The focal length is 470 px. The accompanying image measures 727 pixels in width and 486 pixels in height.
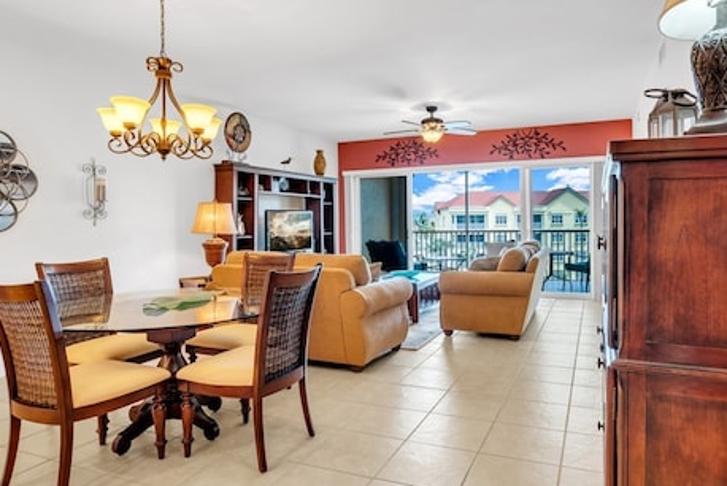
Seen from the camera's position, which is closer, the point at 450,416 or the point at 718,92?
the point at 718,92

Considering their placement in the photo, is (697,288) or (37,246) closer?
(697,288)

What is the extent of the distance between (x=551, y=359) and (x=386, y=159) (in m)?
4.77

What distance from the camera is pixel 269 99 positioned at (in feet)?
17.8

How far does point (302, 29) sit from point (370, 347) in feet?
7.75

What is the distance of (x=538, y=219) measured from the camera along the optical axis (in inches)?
274

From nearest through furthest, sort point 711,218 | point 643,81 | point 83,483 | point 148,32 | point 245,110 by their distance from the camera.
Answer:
point 711,218 → point 83,483 → point 148,32 → point 643,81 → point 245,110

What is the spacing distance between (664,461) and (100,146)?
15.6 ft

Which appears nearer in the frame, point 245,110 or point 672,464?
point 672,464

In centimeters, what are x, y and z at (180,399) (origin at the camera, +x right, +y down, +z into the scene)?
(-100, 86, 279)

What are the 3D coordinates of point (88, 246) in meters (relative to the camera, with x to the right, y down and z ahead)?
(-2.36, 0.02, 4.40)

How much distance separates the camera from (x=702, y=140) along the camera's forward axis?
3.29 ft

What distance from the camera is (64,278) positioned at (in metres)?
3.06

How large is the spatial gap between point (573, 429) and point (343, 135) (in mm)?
5905

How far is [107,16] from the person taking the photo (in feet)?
10.6

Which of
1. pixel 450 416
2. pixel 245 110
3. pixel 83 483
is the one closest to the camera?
pixel 83 483

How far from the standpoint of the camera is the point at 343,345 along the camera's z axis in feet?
12.0

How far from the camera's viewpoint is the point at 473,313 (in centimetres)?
446

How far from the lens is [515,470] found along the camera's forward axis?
2182 millimetres

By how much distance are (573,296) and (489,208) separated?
1.83 meters

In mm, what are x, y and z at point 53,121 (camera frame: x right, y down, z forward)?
(-2525, -1011, 4147)

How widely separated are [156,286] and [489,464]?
391 cm

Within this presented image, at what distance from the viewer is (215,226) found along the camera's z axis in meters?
4.70
